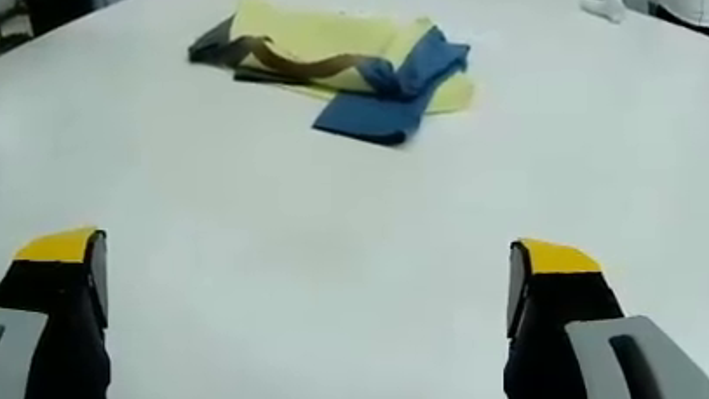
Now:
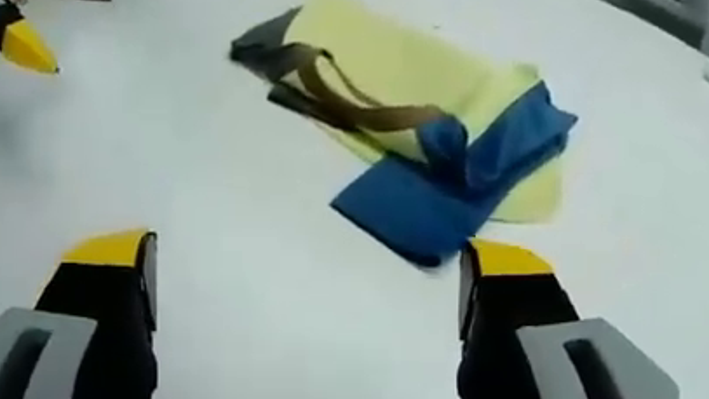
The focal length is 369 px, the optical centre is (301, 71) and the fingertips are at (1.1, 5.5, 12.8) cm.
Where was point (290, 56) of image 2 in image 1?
[241, 46]
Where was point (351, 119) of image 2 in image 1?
[303, 75]
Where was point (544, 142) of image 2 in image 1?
[449, 63]
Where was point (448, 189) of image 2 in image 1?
[391, 99]
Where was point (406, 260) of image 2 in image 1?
[378, 144]
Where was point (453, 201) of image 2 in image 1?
[396, 104]
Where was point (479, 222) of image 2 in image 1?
[419, 113]
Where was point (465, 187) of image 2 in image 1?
[402, 95]
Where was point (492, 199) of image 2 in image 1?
[422, 99]
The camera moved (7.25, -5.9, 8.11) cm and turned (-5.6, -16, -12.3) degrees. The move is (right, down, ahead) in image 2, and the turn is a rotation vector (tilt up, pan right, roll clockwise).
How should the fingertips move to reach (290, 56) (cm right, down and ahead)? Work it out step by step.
Same point in image 1: (241, 46)
Lens distortion: small
Corrected for the turn = (241, 46) rotated by (5.6, 16, 12.3) degrees = (355, 8)
Disparity in x = 355 - 290 = 65 px
Pixels from centre = 355 - 301 = 54 px
Depth = (focal length * move right - pixels from centre * move ahead) / disparity = (369 * 7.25 - 54 * 8.11) / 65 = (2675.25 - 437.94) / 65 = 2237.31 / 65 = 34.4 cm
Right of the camera = (x - centre x) * depth / focal length = (290 - 301) * 34.4 / 369 = -1.0 cm
Down from the camera = (y - centre y) * depth / focal length = (56 - 71) * 34.4 / 369 = -1.4 cm
Offset = (right, down, depth) - fingertips = (-1.0, -1.4, 34.4) - (1.1, 5.5, 12.8) = (-2.1, -6.9, 21.6) cm
Would the fingertips close on that exact spot? no
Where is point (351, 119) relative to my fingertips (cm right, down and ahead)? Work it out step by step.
Same point in image 1: (303, 75)
Lens distortion: small
Corrected for the turn = (303, 75) rotated by (5.6, 16, 12.3) degrees = (411, 50)
Disparity in y = 50 - 119 = -69 px
Pixels from centre = 50 - 71 = -21 px
Depth = (focal length * move down - pixels from centre * move ahead) / disparity = (369 * (-5.9) - (-21) * 8.11) / (-69) = (-2177.1 - (-170.31)) / (-69) = -2006.79 / (-69) = 29.1 cm
Right of the camera = (x - centre x) * depth / focal length = (351 - 301) * 29.1 / 369 = 3.9 cm
Down from the camera = (y - centre y) * depth / focal length = (119 - 71) * 29.1 / 369 = 3.8 cm
Offset = (right, down, depth) - fingertips = (3.9, 3.8, 29.1) - (1.1, 5.5, 12.8) = (2.8, -1.7, 16.3) cm
Would the fingertips close on that exact spot? no
